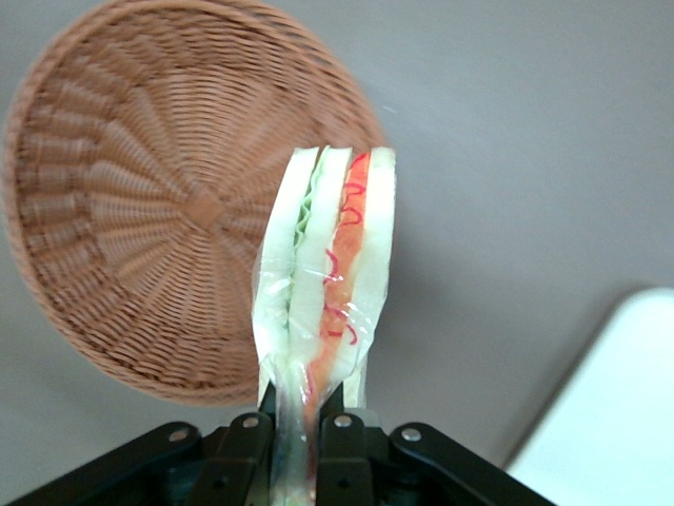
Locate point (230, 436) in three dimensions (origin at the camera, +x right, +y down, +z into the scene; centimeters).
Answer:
(-3.0, 4.8, 11.1)

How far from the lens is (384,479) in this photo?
107 mm

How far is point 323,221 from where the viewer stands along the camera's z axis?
0.160 meters

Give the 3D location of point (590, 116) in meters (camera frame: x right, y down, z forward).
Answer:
(0.181, -0.103, 0.294)

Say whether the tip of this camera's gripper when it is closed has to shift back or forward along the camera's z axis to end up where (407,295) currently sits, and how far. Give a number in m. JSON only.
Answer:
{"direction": "forward", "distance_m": 0.173}

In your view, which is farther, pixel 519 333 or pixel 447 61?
pixel 519 333

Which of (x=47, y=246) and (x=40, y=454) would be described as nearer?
(x=47, y=246)

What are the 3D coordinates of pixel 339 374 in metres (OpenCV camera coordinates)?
(0.000, 0.038, 0.135)

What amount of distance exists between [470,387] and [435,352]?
42 mm

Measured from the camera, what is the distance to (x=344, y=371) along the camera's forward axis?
0.447ft

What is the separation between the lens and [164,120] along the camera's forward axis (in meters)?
0.322

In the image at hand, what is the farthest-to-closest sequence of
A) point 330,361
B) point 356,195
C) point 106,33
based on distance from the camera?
point 106,33, point 356,195, point 330,361

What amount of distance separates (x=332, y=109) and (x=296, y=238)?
14.7cm

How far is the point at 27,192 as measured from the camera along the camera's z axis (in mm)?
310

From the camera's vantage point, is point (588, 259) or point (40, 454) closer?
point (588, 259)

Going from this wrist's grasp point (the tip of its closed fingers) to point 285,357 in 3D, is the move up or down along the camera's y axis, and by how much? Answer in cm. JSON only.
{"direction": "up", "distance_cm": 1.9}

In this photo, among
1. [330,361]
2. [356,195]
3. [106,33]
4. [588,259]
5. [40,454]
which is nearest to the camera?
[330,361]

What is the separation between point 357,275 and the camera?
0.149m

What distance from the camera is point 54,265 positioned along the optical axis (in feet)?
1.066

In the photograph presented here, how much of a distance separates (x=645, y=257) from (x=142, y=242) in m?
0.399

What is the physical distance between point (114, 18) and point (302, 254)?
23.6 cm

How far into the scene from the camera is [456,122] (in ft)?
1.004

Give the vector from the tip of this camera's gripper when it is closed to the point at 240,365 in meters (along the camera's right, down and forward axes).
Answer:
(-0.068, 0.034, 0.165)

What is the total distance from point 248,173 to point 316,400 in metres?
0.230

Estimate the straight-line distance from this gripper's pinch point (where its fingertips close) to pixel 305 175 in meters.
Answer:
0.088

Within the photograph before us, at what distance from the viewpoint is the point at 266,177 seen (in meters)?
0.317

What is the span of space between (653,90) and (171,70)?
352 mm
